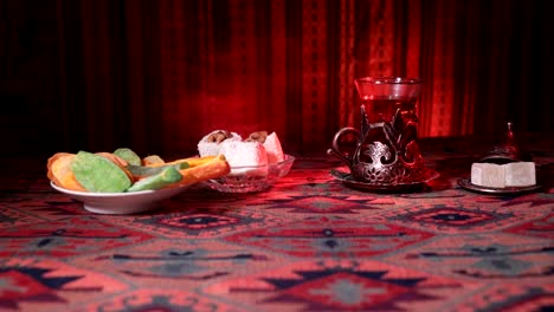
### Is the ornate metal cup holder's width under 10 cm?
Yes

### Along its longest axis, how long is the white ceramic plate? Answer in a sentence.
The real-world length of the white ceramic plate comes to approximately 11.7 cm.

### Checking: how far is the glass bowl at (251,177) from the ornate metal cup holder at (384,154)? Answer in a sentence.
The direct distance between the glass bowl at (251,177) and the ornate metal cup holder at (384,154) works out to 12.5 cm.

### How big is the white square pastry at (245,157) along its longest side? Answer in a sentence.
Based on the photo, the length of the white square pastry at (245,157) is estimated at 4.6 cm.

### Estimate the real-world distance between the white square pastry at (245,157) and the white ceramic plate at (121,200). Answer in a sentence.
The estimated distance from the white ceramic plate at (121,200) to the white square pastry at (245,157) is 12.9 cm.

